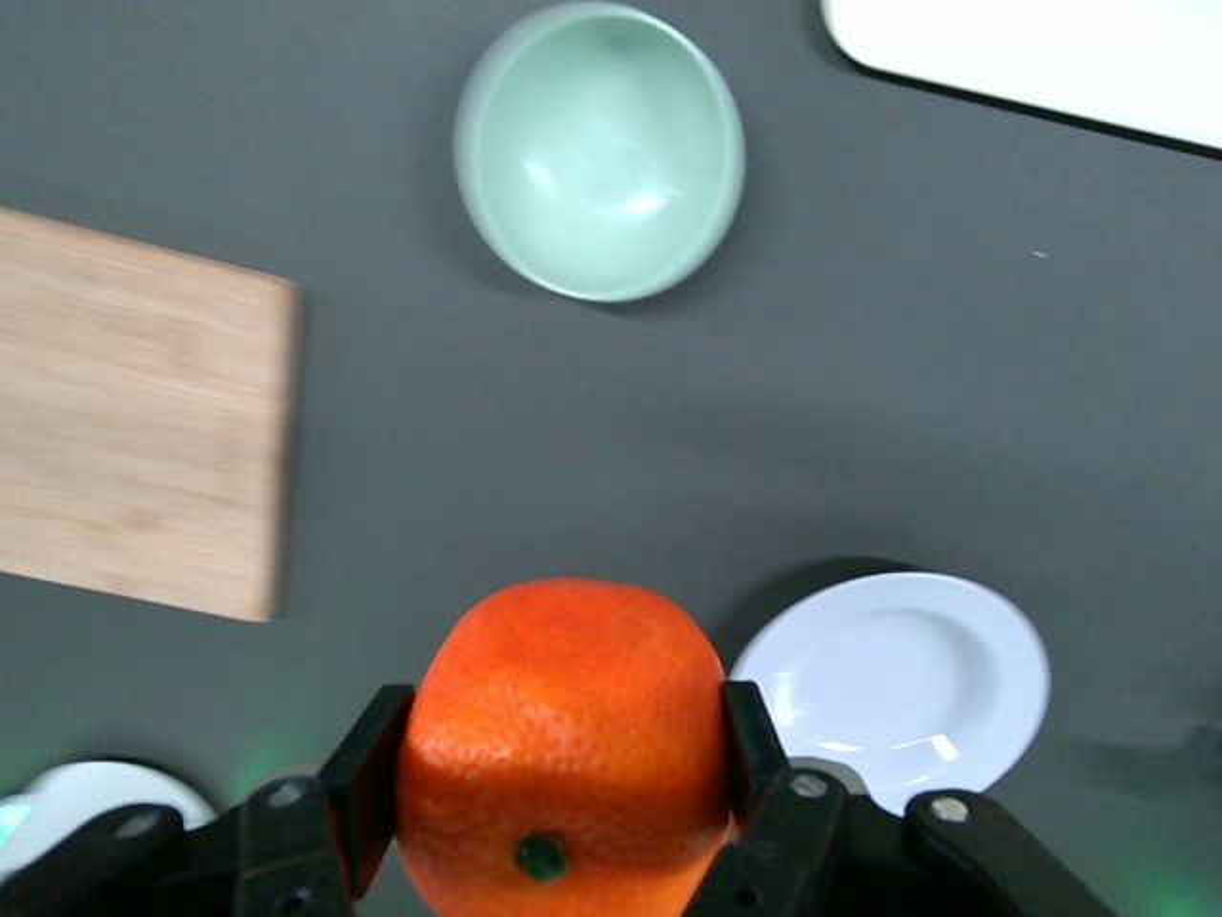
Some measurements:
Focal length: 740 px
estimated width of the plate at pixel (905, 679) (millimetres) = 191
